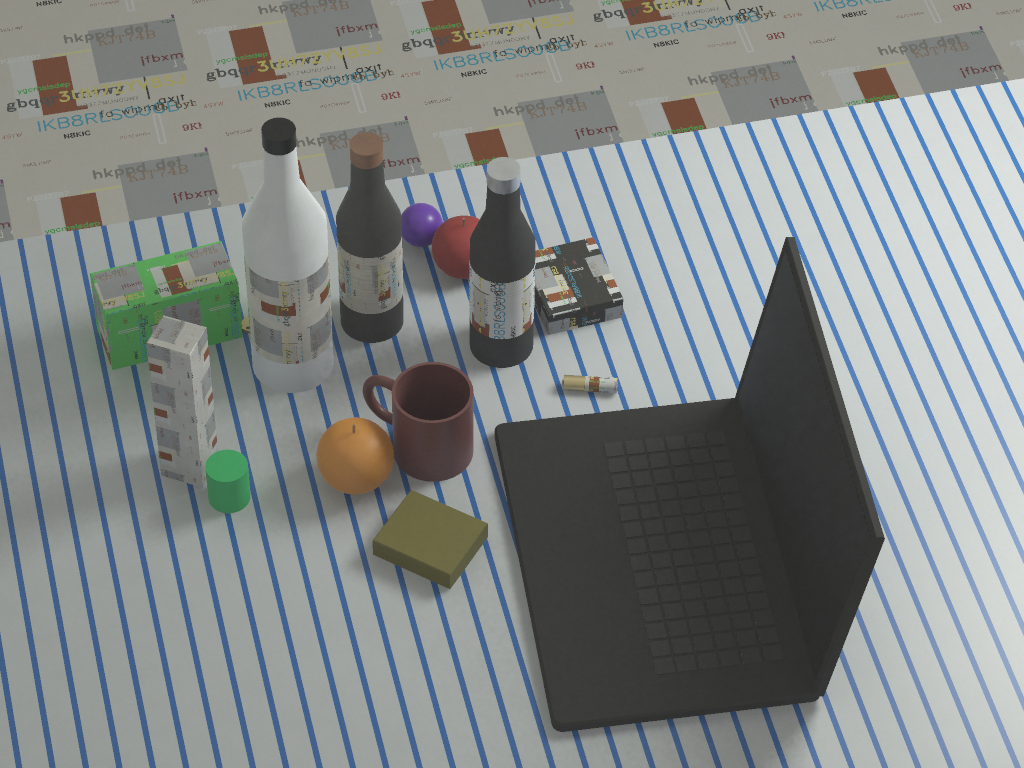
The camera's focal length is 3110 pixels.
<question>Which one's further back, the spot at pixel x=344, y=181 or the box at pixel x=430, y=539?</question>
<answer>The spot at pixel x=344, y=181</answer>
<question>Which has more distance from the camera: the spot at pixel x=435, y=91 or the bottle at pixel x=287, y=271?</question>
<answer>The spot at pixel x=435, y=91</answer>
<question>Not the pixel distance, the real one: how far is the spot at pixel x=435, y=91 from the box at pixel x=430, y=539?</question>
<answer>Around 1.50 m</answer>
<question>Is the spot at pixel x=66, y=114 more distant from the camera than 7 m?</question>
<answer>No</answer>
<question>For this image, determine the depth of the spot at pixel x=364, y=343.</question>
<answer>Around 2.93 m</answer>
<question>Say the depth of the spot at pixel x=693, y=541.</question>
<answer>Around 2.76 m</answer>
